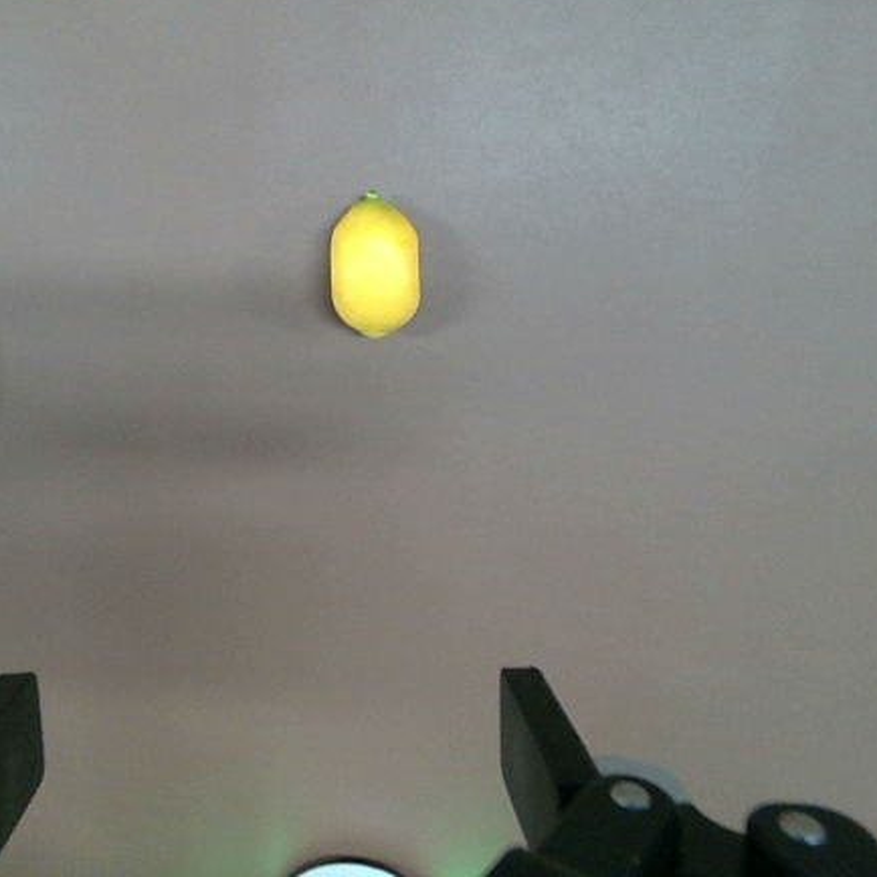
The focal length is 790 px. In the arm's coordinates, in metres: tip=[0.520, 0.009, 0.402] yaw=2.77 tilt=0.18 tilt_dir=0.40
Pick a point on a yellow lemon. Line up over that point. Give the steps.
Yellow lemon: at (376, 265)
Where the gripper would land: (377, 341)
Offset right in the picture ~ 0.003 m
Offset up in the picture ~ 0.058 m
Picture right, in the arm's axes = (cos(yaw), sin(yaw)) = (cos(2.77), sin(2.77)) = (-0.932, 0.363)
Picture up, in the arm's axes = (-sin(yaw), cos(yaw)) = (-0.363, -0.932)
Move = offset right * picture right + offset up * picture up = 0.003 * (-0.932, 0.363) + 0.058 * (-0.363, -0.932) = (-0.024, -0.053) m
Target = tip + move = (0.520, 0.009) + (-0.024, -0.053) = (0.496, -0.044) m
Length of the move = sqrt((-0.024)**2 + (-0.053)**2) = 0.058 m
Lined up already (within 0.02 m)? 0.058 >= 0.02, so no
